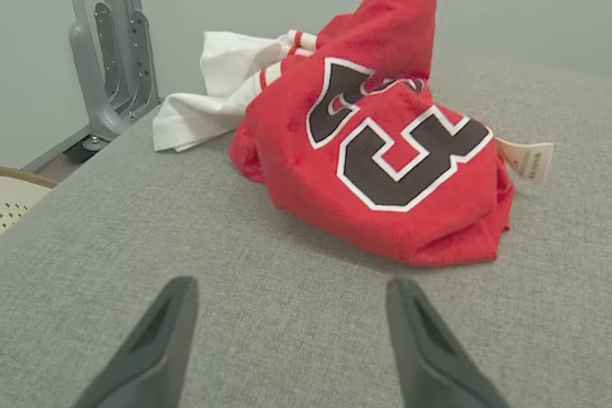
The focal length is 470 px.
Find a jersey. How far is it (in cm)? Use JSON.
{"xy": [373, 177], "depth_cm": 20.8}
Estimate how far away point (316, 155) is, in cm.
21.1
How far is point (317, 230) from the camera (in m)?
0.230
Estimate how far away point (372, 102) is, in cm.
21.2
